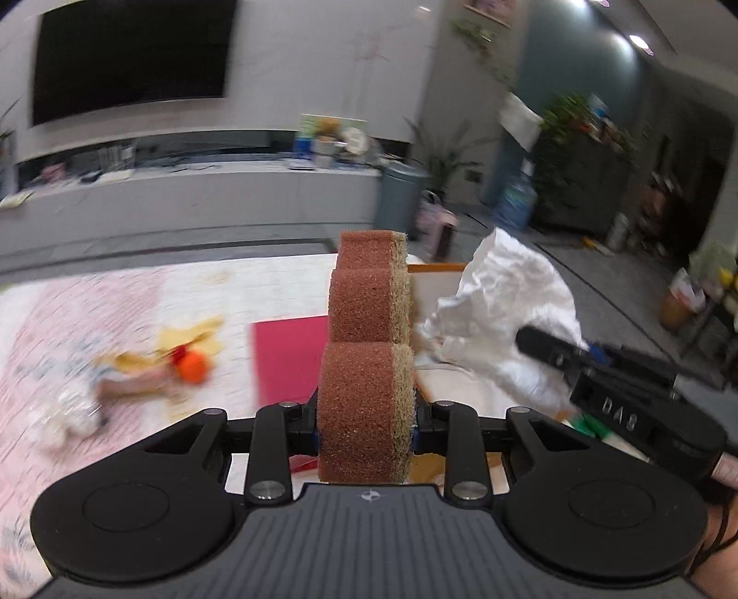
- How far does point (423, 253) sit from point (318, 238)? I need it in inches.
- About 21.2 inches.
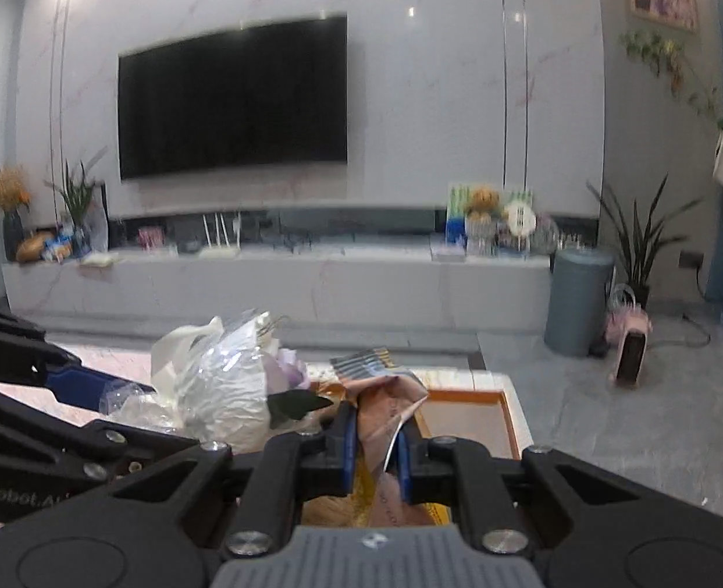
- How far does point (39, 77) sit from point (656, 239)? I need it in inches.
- About 136.1 inches.
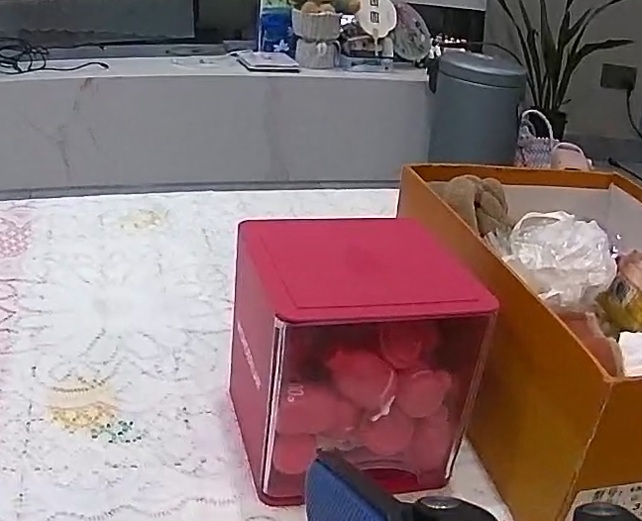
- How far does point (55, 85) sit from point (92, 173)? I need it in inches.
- About 9.9 inches.
